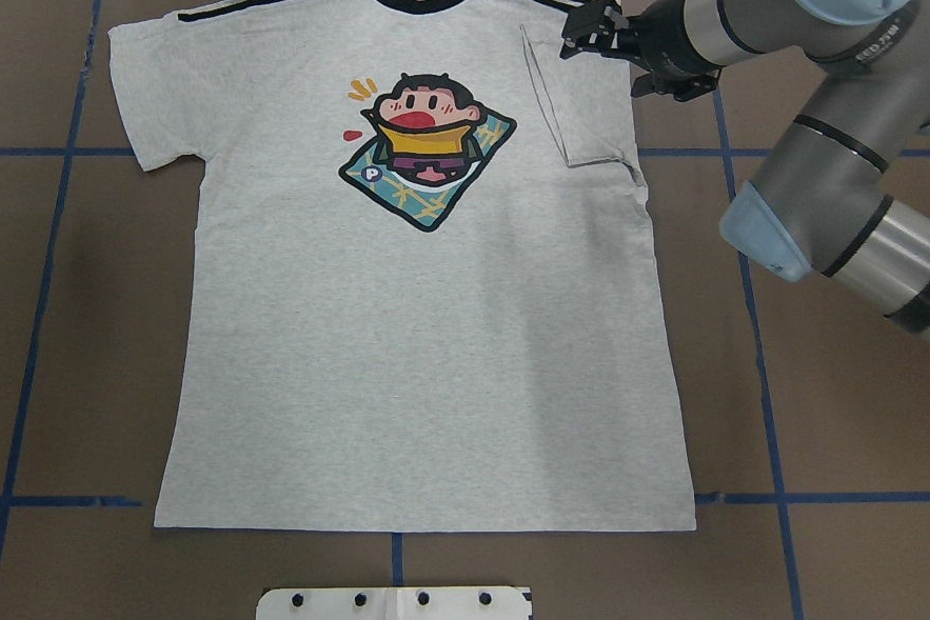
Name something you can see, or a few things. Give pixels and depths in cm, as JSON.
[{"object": "grey cartoon print t-shirt", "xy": [417, 285], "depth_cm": 83.3}, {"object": "white mounting plate", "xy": [460, 602], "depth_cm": 71.1}]
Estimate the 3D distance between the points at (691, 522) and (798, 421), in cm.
16.8
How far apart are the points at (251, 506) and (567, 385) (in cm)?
35.4
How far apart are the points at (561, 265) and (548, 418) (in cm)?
17.5
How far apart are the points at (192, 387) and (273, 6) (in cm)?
50.5
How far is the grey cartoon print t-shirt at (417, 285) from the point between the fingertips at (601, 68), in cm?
30.8
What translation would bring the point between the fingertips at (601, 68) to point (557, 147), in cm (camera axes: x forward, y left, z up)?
12.5, 2.3, -6.7
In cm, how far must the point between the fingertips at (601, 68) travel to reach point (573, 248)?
20.7
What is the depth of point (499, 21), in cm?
97.0
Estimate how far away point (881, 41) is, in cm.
50.7
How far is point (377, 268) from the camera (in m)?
0.843
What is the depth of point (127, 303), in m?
0.826
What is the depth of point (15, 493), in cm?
75.9
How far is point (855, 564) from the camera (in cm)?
74.0
